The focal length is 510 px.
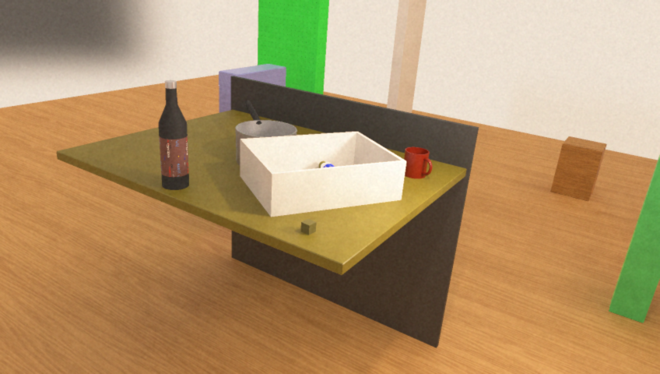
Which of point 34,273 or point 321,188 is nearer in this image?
point 321,188

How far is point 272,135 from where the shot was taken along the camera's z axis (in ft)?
5.84

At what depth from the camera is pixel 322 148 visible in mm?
1652

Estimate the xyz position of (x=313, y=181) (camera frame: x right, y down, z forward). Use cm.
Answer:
(-4.4, -1.3, 134.1)

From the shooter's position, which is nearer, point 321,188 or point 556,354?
point 321,188

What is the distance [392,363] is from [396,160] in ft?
3.00

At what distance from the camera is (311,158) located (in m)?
1.65

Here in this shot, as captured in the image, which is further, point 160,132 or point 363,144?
point 363,144

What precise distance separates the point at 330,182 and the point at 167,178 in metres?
0.46

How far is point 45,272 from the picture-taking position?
238.5cm

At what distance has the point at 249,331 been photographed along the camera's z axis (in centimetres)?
209.4

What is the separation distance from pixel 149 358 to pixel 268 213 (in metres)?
0.96

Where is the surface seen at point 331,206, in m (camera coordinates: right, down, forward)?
(0.005, 0.055, 1.396)

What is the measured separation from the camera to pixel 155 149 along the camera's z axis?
5.744 ft

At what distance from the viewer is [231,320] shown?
2152 mm

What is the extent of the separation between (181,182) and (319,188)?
0.40 meters

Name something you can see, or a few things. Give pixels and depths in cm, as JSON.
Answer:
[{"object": "bottle", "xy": [173, 142], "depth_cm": 139.0}, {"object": "mug", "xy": [417, 163], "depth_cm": 164.0}, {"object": "cube", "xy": [308, 227], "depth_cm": 124.0}]

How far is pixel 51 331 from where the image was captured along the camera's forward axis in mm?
2012
